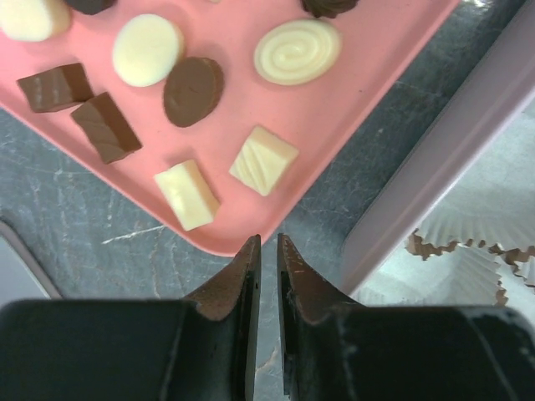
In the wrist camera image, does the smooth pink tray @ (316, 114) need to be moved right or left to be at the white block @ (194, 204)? left
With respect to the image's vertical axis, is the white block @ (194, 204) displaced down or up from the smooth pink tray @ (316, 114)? down
